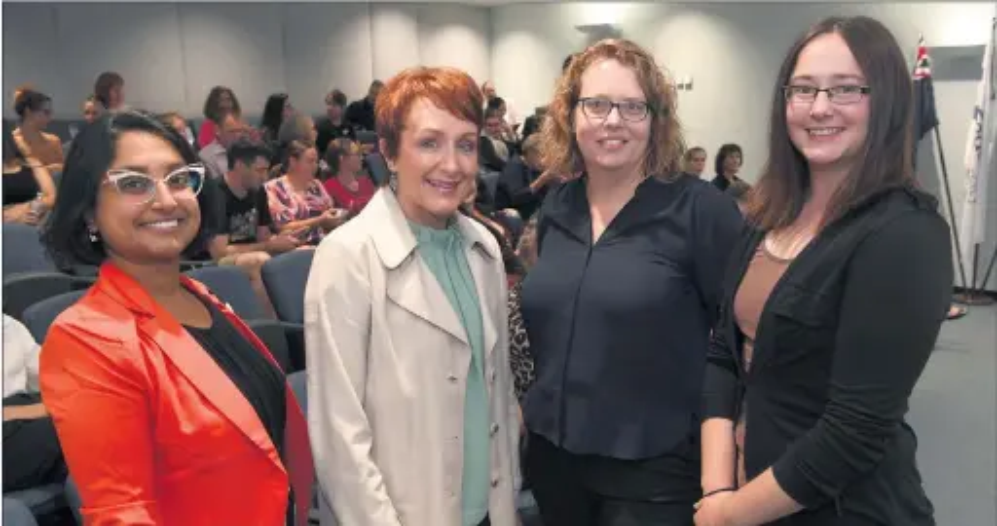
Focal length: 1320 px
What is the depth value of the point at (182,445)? I'd say 232.7 cm.
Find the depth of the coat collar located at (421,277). Depth: 268.4 cm.
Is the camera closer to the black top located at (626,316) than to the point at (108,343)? No.
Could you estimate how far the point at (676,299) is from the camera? Looks like 278.6 cm.
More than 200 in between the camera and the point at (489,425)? No.
